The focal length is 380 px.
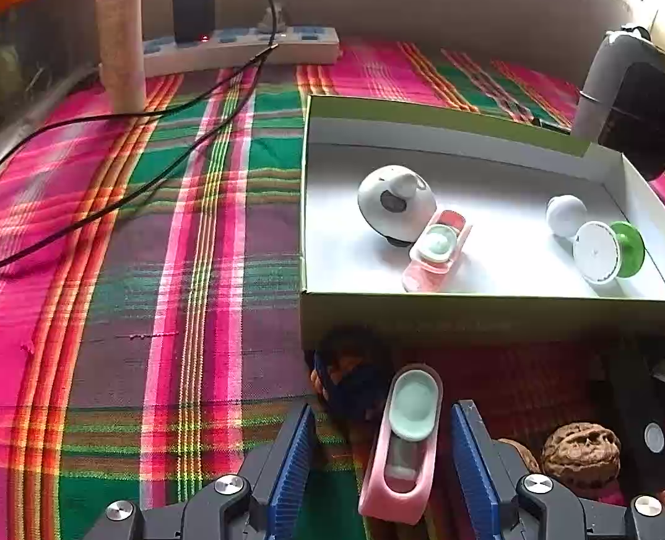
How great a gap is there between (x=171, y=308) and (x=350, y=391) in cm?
8.4

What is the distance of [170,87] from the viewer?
307 mm

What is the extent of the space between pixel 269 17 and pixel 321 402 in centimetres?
38.8

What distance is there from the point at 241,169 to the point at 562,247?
19.0cm

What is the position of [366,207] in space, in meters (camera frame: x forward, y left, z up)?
(0.171, -0.015, 0.029)

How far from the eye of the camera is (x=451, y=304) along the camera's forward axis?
120mm

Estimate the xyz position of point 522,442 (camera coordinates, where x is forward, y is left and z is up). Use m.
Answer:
(0.120, -0.071, -0.064)

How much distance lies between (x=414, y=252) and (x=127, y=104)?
0.857 ft

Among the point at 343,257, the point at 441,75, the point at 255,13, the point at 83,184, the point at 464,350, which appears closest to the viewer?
the point at 464,350

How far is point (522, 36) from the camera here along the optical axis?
47.4 centimetres

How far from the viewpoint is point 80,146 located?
23.5 cm

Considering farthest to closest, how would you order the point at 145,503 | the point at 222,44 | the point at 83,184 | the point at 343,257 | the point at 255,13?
1. the point at 255,13
2. the point at 222,44
3. the point at 83,184
4. the point at 343,257
5. the point at 145,503

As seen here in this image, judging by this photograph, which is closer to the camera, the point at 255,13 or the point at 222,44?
the point at 222,44

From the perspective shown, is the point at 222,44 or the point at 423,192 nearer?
the point at 423,192

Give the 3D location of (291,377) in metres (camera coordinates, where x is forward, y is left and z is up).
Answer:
(0.134, 0.015, -0.038)

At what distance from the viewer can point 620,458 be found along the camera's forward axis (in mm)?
103

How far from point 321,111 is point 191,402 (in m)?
0.172

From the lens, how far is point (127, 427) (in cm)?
11.6

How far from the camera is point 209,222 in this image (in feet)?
0.604

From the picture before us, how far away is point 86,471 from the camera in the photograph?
0.337 ft

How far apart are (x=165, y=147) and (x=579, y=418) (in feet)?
0.916

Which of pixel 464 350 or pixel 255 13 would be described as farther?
pixel 255 13

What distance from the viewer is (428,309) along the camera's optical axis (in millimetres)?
121
